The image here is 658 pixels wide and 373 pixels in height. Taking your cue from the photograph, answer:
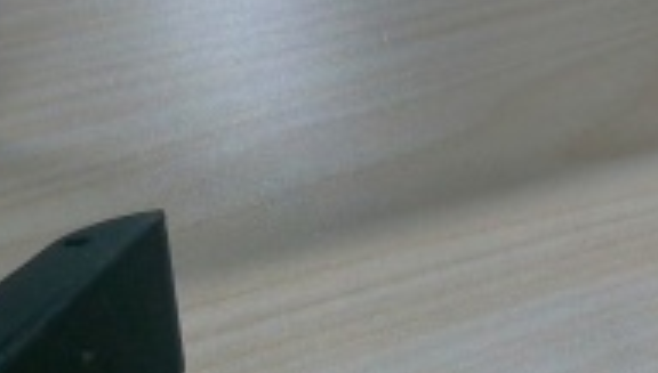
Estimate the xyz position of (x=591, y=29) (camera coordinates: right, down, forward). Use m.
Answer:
(0.063, -0.038, 0.172)

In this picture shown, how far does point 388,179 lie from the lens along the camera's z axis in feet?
0.480

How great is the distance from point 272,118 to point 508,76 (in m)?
0.053

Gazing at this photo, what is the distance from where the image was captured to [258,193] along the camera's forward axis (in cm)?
14.8

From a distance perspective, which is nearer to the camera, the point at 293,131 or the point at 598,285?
the point at 598,285

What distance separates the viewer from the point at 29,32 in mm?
189

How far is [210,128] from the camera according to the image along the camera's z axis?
6.34 inches

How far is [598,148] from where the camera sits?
0.478ft

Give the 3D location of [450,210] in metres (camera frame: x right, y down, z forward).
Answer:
(0.023, 0.005, 0.139)

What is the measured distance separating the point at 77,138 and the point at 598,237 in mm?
106

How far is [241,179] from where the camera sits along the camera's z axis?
0.150m

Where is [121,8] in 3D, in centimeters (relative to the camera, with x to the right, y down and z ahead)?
(-4.9, -4.4, 19.3)

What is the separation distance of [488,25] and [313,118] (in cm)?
5.1

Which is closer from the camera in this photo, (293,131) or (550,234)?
(550,234)

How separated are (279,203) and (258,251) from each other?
1.1 centimetres

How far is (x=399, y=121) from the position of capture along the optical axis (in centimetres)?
15.7

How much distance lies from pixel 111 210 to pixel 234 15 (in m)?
0.062

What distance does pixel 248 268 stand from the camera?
136mm

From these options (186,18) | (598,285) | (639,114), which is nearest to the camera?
(598,285)

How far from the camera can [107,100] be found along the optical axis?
0.170 meters

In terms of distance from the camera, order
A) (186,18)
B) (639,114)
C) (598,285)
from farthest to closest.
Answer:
(186,18)
(639,114)
(598,285)

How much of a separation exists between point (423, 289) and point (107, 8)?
0.113 metres
